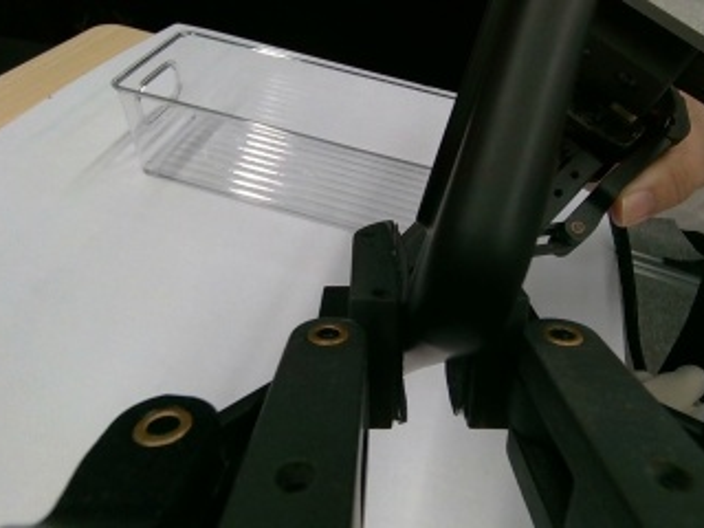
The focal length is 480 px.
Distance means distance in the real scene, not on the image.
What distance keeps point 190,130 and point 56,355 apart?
8.69 inches

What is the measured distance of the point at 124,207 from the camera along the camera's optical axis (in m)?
0.357

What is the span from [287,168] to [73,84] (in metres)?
0.226

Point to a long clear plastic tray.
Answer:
(155,104)

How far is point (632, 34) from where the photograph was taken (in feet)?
0.487

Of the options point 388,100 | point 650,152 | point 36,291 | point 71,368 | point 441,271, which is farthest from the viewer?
point 388,100

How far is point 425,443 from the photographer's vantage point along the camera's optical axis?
0.843 feet

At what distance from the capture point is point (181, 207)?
1.182 ft

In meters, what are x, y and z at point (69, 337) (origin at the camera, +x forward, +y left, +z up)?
(0.284, 0.161, -0.042)

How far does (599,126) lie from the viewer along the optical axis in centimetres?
17.4

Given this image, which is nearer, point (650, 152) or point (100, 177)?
point (650, 152)

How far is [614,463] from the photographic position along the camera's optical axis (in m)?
0.049

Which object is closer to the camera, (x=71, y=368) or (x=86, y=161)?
(x=71, y=368)

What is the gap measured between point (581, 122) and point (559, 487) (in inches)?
5.88

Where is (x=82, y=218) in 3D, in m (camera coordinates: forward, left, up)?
(0.345, 0.187, 0.031)

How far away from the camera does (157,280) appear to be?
31.6 centimetres

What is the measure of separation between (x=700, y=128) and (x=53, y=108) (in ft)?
1.543

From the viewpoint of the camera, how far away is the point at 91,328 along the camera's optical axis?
28.9cm
